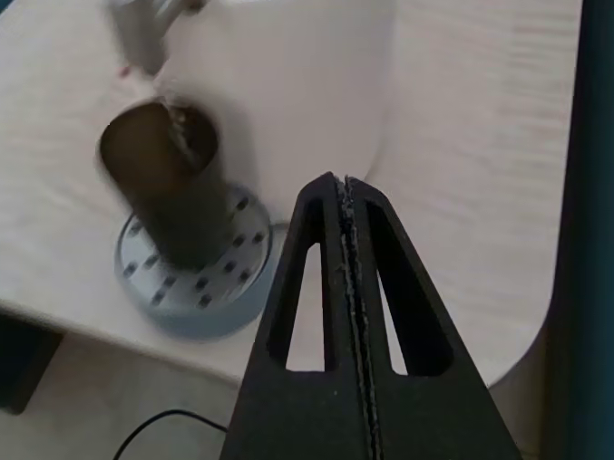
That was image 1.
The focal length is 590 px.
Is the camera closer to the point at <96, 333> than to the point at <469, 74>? yes
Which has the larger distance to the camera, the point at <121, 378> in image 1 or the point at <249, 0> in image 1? the point at <121, 378> in image 1
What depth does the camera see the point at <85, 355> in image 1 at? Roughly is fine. 1236 mm
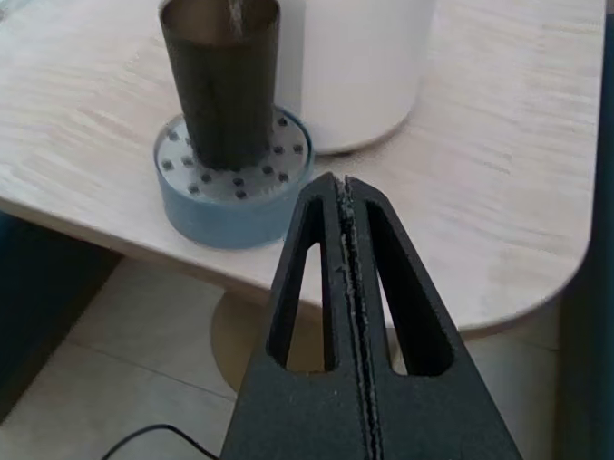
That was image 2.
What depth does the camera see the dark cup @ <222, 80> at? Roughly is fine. 364 mm
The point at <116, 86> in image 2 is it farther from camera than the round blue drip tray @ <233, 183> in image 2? yes
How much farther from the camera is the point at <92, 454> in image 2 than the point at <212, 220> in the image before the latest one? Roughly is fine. 675 mm
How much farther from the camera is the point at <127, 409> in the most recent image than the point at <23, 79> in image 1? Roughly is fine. 507 mm
